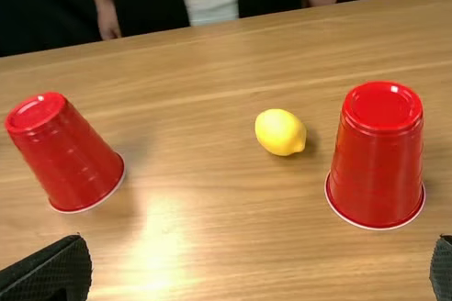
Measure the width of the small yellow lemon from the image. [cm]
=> 5.9 centimeters
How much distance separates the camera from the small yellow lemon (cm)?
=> 38.7 centimeters
